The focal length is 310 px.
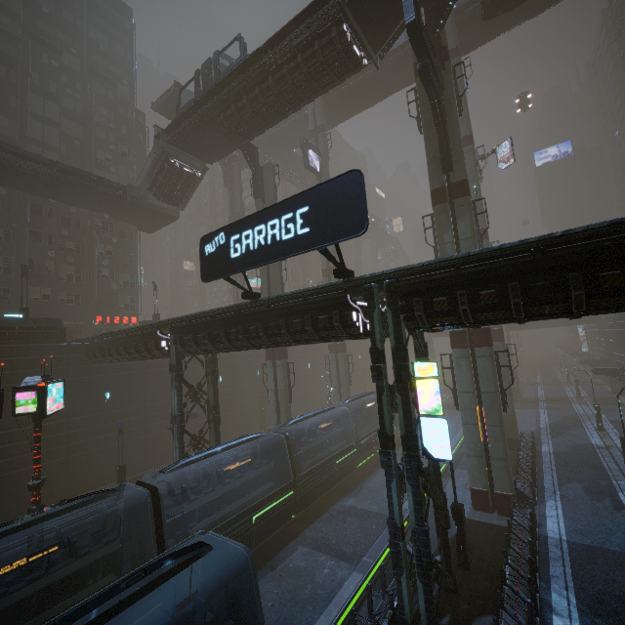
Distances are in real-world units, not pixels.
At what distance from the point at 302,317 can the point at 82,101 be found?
1836 inches

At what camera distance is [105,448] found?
1041 inches

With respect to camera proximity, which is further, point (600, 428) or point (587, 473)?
point (600, 428)

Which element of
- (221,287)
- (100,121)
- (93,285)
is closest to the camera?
(93,285)

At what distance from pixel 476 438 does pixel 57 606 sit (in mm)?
19254

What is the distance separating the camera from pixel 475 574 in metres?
13.0

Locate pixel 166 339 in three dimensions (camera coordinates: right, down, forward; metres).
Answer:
(-9.28, 1.71, 19.86)

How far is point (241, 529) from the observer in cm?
1544

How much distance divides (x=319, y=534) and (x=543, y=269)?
18.5 metres

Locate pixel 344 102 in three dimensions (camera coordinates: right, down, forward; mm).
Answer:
(4120, -27316, 40562)

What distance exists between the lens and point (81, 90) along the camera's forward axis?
129ft

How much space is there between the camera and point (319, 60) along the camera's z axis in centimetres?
1994

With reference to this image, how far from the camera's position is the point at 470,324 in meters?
9.92

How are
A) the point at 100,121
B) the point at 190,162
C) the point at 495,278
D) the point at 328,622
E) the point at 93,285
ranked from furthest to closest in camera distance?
1. the point at 100,121
2. the point at 93,285
3. the point at 190,162
4. the point at 328,622
5. the point at 495,278

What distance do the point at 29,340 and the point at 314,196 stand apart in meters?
26.3

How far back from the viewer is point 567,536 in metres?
14.8

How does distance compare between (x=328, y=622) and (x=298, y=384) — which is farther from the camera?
(x=298, y=384)

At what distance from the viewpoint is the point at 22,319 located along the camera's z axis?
23.9 m

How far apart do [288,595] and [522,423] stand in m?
30.9

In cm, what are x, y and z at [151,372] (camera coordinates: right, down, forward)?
(-1564, 585, 3042)

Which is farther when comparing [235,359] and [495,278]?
[235,359]

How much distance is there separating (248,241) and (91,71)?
45.9 meters

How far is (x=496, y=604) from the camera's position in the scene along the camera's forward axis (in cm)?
1148
